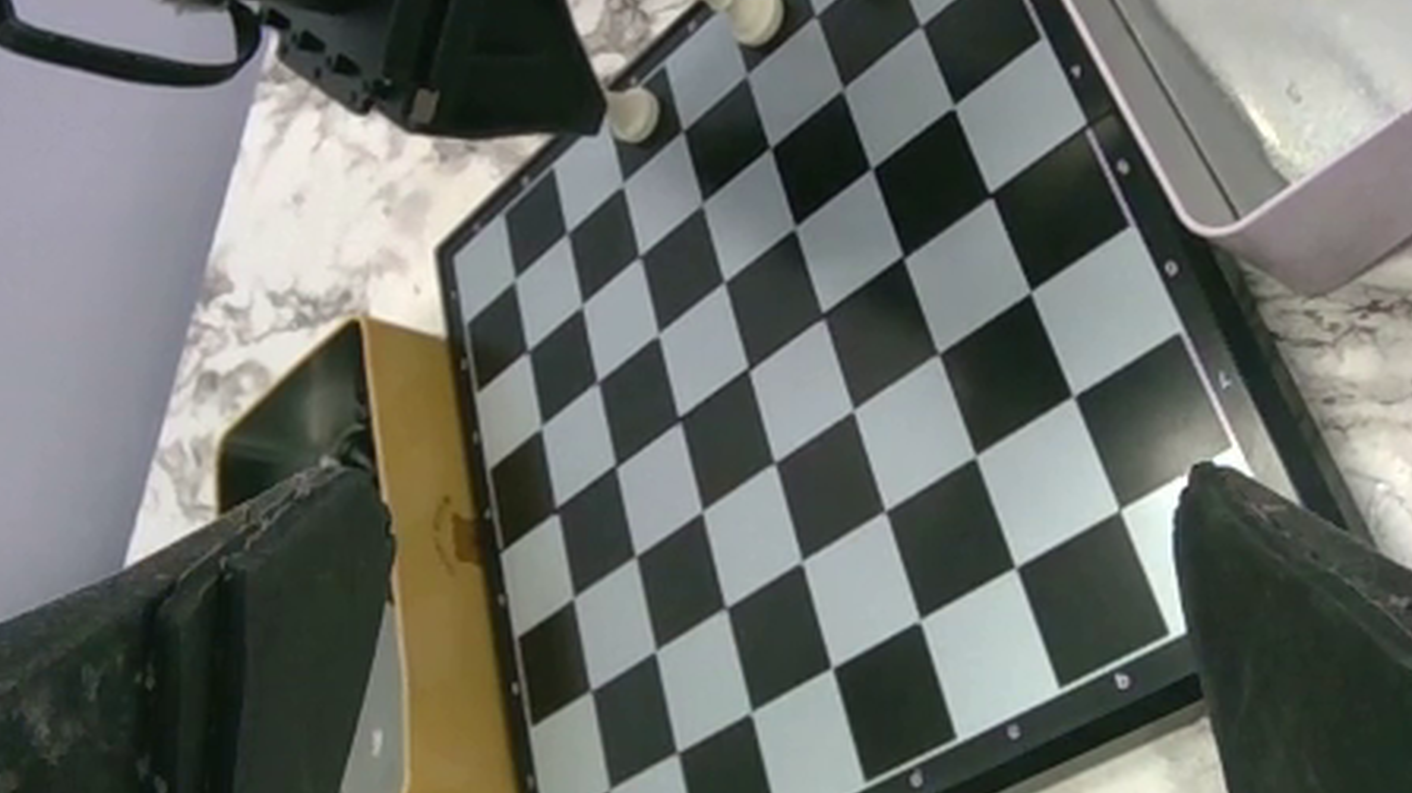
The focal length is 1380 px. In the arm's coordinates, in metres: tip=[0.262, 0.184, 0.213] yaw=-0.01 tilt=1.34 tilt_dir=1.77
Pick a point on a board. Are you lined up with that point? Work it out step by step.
Board: at (835, 380)
Going straight down, the gripper lands at: (1408, 678)
Gap right in the image ≈ -0.141 m
Gap up in the image ≈ 0.095 m
Image right, in the arm's axes = (cos(yaw), sin(yaw)) = (cos(-0.01), sin(-0.01)) = (1.000, -0.010)
Image up, in the arm's axes = (-sin(yaw), cos(yaw)) = (0.010, 1.000)
Move = gap right * image right + gap up * image up = -0.141 * (1.000, -0.010) + 0.095 * (0.010, 1.000) = (-0.140, 0.096) m
New position = tip + move = (0.262, 0.184) + (-0.140, 0.096) = (0.122, 0.280) m
Length of the move = sqrt((-0.140)^2 + 0.096^2) = 0.170 m
Lined up (within 0.02 m)? 0.170 >= 0.02, so no
